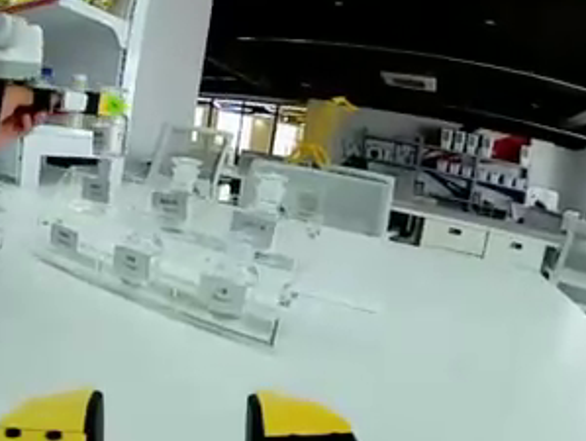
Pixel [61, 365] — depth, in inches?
10.4
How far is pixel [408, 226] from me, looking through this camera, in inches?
100.5
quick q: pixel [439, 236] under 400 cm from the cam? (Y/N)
Y
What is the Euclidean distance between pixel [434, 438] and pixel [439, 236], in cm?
221.6
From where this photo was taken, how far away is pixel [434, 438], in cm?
27.8
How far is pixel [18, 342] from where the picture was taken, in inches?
10.7
